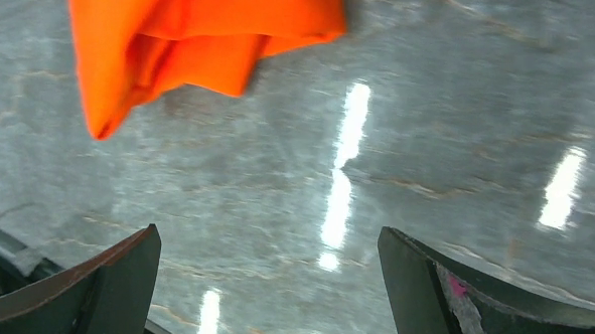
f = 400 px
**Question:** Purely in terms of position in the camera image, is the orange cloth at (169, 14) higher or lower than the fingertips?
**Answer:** Higher

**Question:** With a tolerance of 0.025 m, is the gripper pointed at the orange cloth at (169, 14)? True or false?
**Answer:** False

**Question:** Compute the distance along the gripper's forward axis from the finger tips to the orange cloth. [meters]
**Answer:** Approx. 0.125 m

